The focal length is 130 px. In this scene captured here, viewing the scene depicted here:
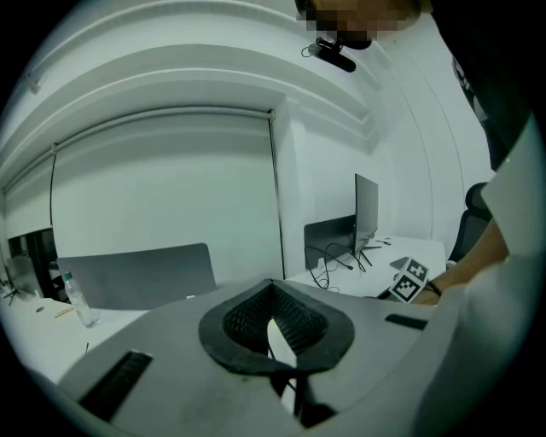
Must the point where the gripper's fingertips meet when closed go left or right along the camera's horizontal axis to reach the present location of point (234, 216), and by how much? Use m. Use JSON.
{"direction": "left", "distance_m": 0.226}

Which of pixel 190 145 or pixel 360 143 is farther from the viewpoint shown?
pixel 360 143

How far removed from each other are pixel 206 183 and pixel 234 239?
1.173 feet

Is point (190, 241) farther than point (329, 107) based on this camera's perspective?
No

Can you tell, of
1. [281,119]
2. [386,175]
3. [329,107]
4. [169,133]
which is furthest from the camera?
[386,175]

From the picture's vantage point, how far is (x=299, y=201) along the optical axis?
669mm

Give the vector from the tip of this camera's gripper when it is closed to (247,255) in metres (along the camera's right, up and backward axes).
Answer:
(-0.157, -0.186, -0.658)

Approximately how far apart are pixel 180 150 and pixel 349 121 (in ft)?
4.509

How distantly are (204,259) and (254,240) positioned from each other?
39.0 centimetres

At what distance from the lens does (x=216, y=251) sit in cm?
68.7

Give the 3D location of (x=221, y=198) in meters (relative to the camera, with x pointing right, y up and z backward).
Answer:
(-0.284, 0.104, -0.691)

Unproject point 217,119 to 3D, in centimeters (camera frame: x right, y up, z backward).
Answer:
(-33.3, 60.6, -64.7)

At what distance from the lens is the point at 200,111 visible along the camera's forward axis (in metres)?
0.581

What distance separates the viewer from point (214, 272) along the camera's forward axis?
2.238 feet

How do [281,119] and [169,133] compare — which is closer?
[169,133]

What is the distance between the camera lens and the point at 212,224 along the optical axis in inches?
26.57

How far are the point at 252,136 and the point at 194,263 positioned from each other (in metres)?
0.781

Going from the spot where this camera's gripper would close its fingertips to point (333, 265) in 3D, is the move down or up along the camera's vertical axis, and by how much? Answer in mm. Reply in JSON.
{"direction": "down", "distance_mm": 217}

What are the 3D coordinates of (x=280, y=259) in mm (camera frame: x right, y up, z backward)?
(58, -299, -868)

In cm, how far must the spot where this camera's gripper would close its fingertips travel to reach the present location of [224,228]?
65.6

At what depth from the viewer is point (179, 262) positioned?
37.8 centimetres

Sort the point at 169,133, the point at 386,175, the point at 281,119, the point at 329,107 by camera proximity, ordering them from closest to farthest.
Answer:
the point at 169,133, the point at 281,119, the point at 329,107, the point at 386,175

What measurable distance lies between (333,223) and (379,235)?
75.6 cm

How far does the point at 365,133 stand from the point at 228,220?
1.582m

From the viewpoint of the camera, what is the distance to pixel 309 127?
28.04 inches

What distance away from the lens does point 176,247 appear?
37.3 centimetres

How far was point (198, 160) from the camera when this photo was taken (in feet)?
2.050
